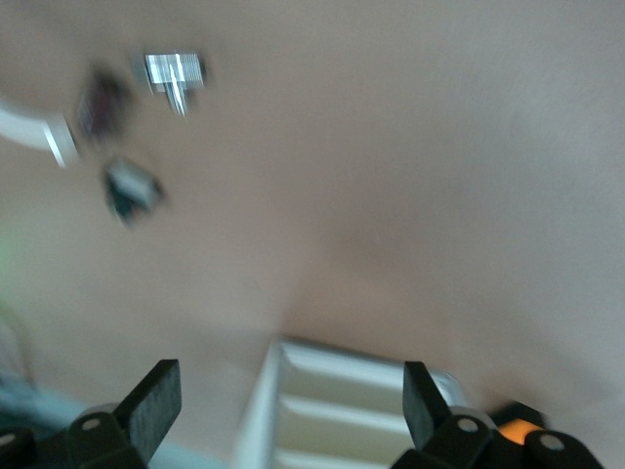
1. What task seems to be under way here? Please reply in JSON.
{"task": "unclear, possibly picking up small objects or sorting them into the pale container", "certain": false}
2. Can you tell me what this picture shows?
A blurry view past two black gripper fingers shows a few small objects, including a shiny metallic one, and a pale ridged or sectioned container on a beige surface.
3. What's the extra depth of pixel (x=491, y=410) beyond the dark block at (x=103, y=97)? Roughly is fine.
322 millimetres
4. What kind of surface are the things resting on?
They rest on a plain, smooth beige surface.
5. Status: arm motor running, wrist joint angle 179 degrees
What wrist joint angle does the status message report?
The reported wrist joint angle is 179 degrees.
